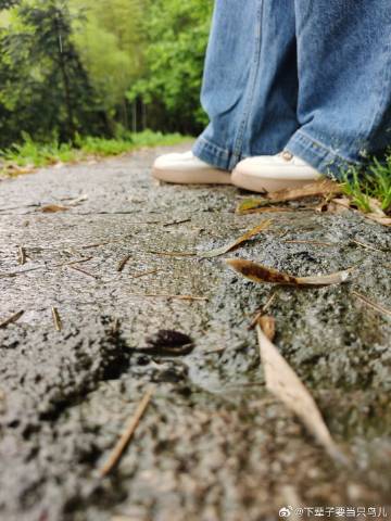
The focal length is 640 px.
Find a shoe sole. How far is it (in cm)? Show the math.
Pixel: (268, 182)
Edge pixels: (231, 181), (320, 178)
Span in pixels = √((320 − 231)² + (181 − 178)²) = 89 px
Physical span ≈ 17.3 cm
Distance = focal length × physical span ÷ span in pixels = 640 × 17.3 ÷ 89 = 124.4 cm
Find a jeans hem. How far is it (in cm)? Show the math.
Pixel: (319, 155)
Edge pixels: (289, 140), (347, 169)
Span in pixels = √((347 − 289)² + (169 − 140)²) = 65 px
Physical span ≈ 12.2 cm
Distance = focal length × physical span ÷ span in pixels = 640 × 12.2 ÷ 65 = 120.1 cm
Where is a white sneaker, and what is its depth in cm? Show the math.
Pixel: (274, 173)
Edge pixels: (231, 176), (319, 173)
Span in pixels = √((319 − 231)² + (176 − 173)²) = 88 px
Physical span ≈ 16.9 cm
Distance = focal length × physical span ÷ span in pixels = 640 × 16.9 ÷ 88 = 122.9 cm
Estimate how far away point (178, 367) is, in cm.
70.6
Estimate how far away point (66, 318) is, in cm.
76.5
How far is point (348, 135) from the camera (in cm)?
116.1
